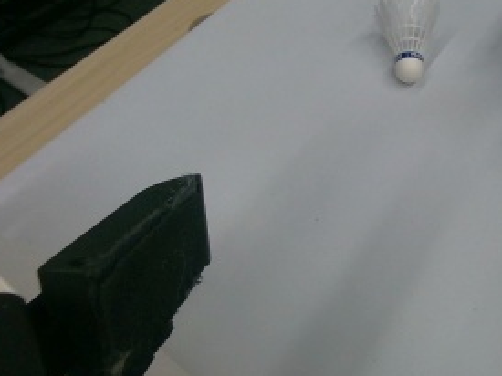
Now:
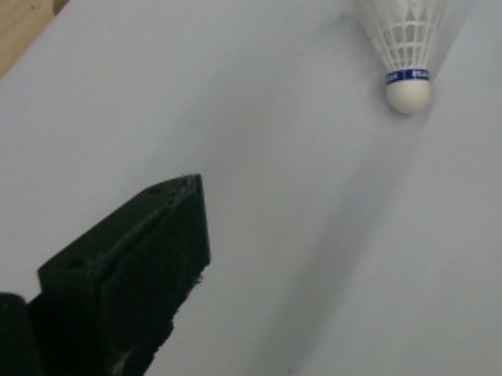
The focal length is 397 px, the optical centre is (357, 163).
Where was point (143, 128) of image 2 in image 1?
[236, 82]
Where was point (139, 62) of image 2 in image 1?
[239, 49]
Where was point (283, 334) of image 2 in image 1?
[312, 195]
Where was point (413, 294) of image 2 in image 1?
[401, 181]
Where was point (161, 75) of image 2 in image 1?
[252, 56]
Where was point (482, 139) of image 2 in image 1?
[455, 102]
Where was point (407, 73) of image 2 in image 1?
[408, 54]
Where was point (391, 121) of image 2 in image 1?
[396, 89]
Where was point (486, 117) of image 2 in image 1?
[458, 91]
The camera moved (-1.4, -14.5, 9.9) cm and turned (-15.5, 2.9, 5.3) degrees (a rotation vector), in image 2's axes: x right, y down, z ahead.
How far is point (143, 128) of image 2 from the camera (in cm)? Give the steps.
In image 1: (236, 82)
Lens distortion: small
With the camera's turn undone = (236, 82) rotated by (15.5, -2.9, -5.3) degrees = (187, -28)
Shift in y = -28 - 128 = -156 px
Pixels from centre = -28 - 163 = -191 px
Depth = (focal length × move down - pixels from centre × move ahead) / shift = (397 × (-14.5) - (-191) × 9.9) / (-156) = (-5756.5 - (-1890.9)) / (-156) = -3865.6 / (-156) = 24.8 cm
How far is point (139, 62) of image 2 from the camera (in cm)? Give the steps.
In image 1: (239, 49)
Lens distortion: small
With the camera's turn undone = (239, 49) rotated by (15.5, -2.9, -5.3) degrees = (183, -69)
Shift in y = -69 - 62 = -131 px
Pixels from centre = -69 - 163 = -232 px
Depth = (focal length × move down - pixels from centre × move ahead) / shift = (397 × (-14.5) - (-232) × 9.9) / (-131) = (-5756.5 - (-2296.8)) / (-131) = -3459.7 / (-131) = 26.4 cm
